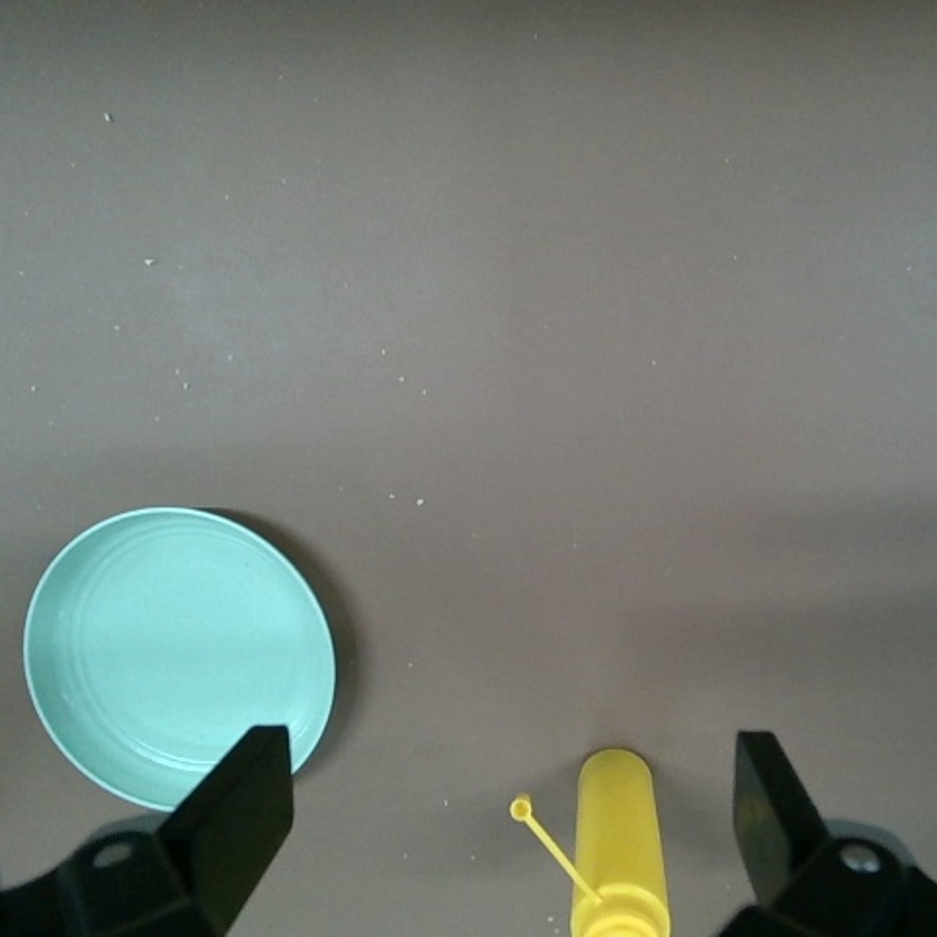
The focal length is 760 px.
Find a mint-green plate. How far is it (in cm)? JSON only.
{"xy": [182, 658], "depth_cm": 49.1}
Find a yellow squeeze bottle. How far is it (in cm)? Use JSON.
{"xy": [623, 846], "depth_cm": 38.8}
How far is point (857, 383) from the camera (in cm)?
45.4
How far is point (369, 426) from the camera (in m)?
0.47
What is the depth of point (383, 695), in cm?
49.3
